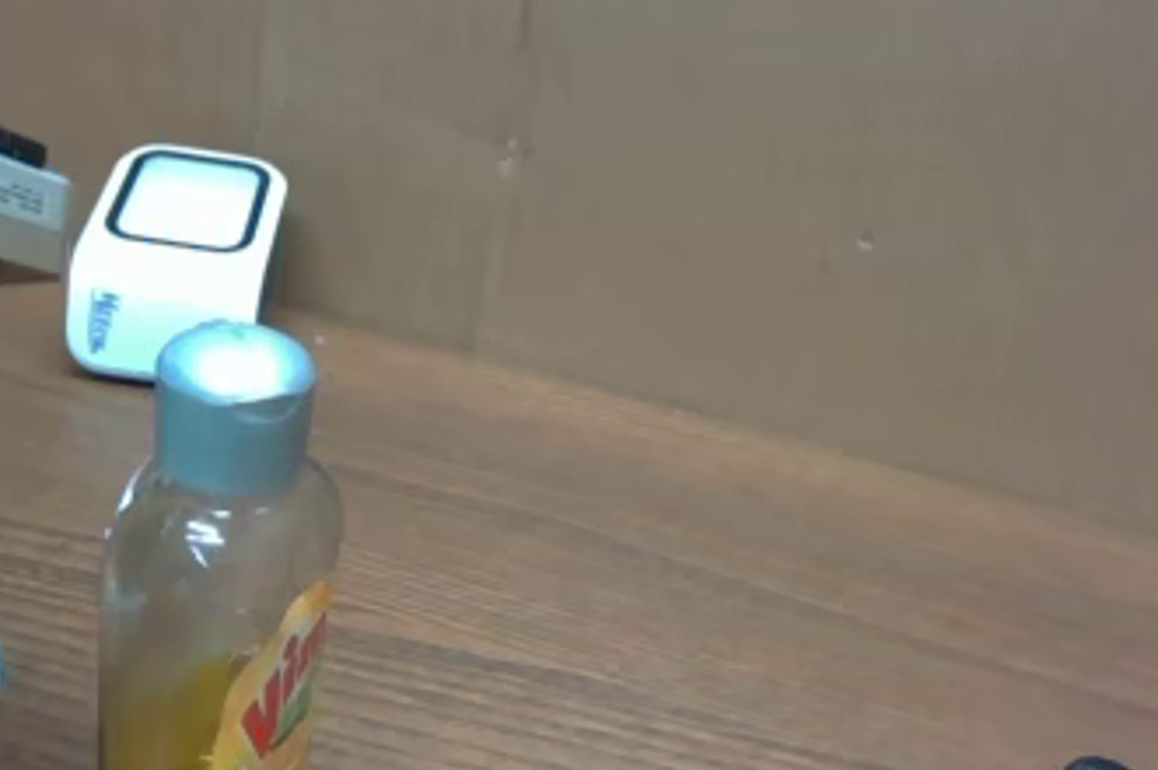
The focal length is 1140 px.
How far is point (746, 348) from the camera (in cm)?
61.8
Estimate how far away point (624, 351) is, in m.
0.638
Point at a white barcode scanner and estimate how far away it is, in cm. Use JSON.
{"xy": [176, 239], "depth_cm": 55.1}
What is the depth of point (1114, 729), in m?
0.435
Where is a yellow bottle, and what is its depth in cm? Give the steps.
Position in the image: (232, 516)
Opposite edges: (102, 656), (315, 679)
Apparent span = sqrt((315 - 102)**2 + (679 - 656)**2) = 214 px
Real span ~ 4.4 cm
Distance from the camera = focal length * real span / apparent span = 1140 * 4.4 / 214 = 23.4 cm
